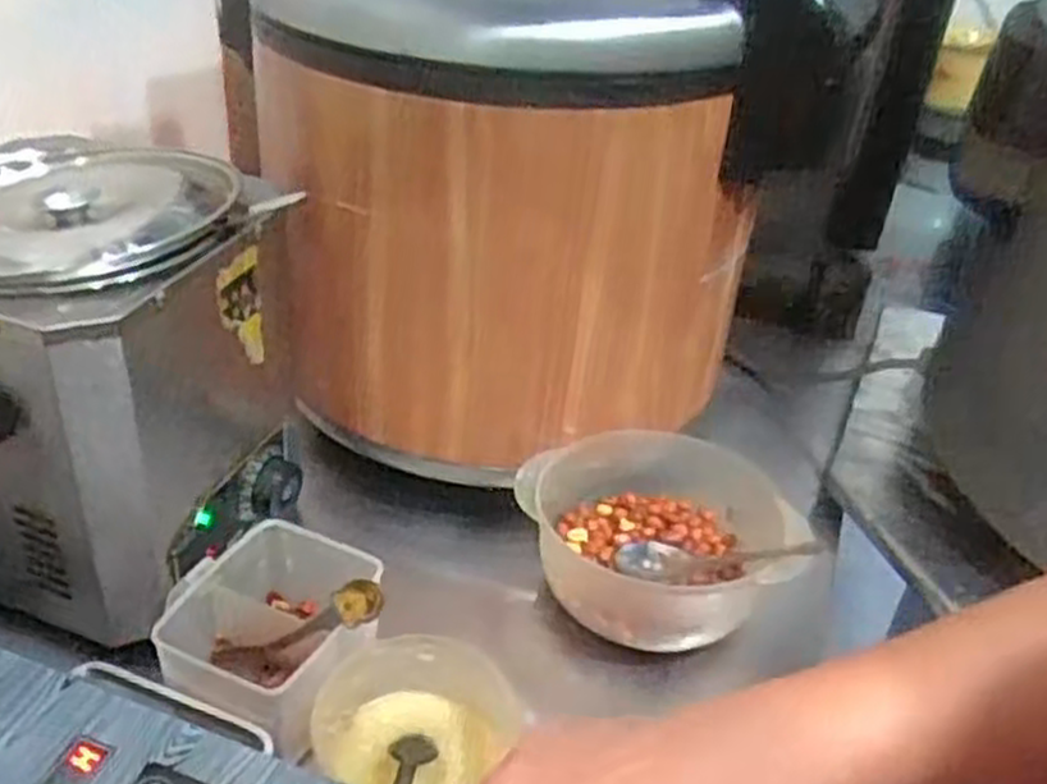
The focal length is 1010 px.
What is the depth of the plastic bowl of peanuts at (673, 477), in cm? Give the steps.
Edge pixels: (537, 536), (813, 536)
Physical span: about 18.4 cm
Span in pixels = 813 - 537 = 276 px
Distance = focal length * physical span / span in pixels = 1010 * 18.4 / 276 = 67.3 cm
